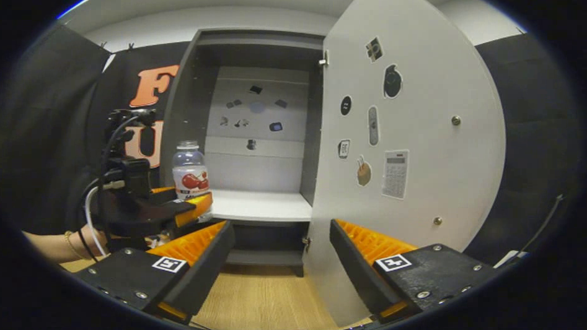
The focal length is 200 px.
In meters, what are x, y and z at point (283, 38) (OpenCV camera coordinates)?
(-0.025, -0.459, 0.511)

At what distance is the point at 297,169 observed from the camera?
0.764 meters

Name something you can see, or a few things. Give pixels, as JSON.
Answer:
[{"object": "wooden table", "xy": [261, 298]}]

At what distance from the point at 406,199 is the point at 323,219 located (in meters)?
0.263

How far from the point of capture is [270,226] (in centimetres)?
82.7

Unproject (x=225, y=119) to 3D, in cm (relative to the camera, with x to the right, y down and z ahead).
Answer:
(-25.9, -19.5, 70.9)

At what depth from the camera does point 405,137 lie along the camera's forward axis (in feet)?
0.601

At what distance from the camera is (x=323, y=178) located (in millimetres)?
449

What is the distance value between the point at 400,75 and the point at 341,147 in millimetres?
192

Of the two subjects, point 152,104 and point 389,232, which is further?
point 152,104

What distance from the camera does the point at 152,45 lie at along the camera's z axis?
75.2 centimetres

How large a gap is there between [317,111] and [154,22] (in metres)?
1.587

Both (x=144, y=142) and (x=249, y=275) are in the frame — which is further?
(x=144, y=142)

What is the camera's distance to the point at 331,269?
34.3cm

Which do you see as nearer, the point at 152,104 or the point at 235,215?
the point at 235,215

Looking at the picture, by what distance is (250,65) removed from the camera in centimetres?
69.9

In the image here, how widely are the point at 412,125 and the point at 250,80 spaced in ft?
2.398

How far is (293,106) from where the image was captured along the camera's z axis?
2.523ft
